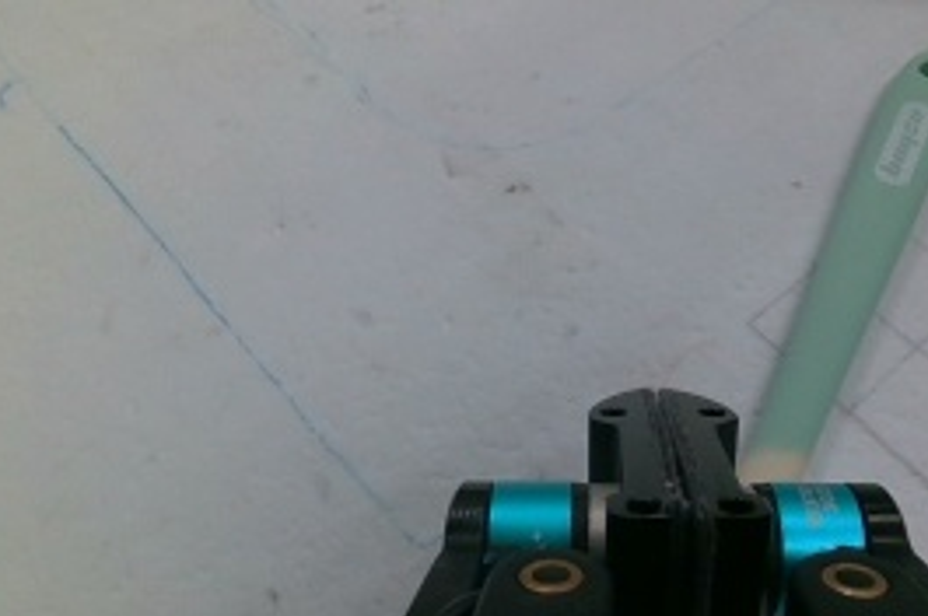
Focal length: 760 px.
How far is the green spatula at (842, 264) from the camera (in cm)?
14.4
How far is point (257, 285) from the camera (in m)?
0.143
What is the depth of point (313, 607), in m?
0.117
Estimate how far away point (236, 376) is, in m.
0.134
